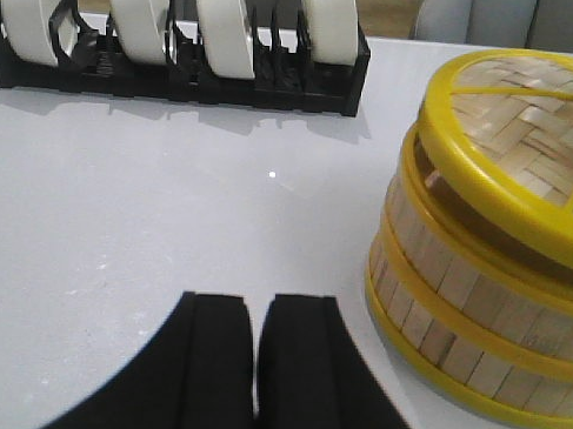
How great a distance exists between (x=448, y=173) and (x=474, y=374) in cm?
13.4

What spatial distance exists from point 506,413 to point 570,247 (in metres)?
0.140

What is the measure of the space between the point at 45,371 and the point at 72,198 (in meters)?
0.177

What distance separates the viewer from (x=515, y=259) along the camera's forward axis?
319 mm

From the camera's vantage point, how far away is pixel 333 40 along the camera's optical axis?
62.9 centimetres

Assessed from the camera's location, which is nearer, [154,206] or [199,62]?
[154,206]

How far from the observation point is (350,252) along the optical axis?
0.495 metres

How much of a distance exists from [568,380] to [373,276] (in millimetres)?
147

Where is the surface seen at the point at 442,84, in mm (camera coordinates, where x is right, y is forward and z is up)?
(104, 391, 87)

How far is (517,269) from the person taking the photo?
0.316m

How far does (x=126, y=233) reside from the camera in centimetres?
47.3

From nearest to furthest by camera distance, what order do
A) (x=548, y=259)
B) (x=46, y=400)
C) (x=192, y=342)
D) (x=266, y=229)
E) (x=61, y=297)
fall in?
1. (x=192, y=342)
2. (x=548, y=259)
3. (x=46, y=400)
4. (x=61, y=297)
5. (x=266, y=229)

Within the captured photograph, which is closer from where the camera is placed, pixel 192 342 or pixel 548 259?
pixel 192 342

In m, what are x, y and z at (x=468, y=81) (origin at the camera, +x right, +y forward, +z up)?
(0.124, 0.403, 0.091)

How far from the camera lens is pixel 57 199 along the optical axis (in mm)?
493

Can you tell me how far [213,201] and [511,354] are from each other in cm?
27.7

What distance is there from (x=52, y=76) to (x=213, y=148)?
0.654 feet

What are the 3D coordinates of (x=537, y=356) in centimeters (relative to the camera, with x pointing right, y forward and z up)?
(14.1, 33.7, -8.0)

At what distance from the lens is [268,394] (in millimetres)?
87

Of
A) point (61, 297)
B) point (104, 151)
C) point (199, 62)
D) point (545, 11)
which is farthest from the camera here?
point (545, 11)

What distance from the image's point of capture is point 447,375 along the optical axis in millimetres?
392

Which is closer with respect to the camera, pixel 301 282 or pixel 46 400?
pixel 46 400

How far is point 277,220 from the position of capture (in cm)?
51.4
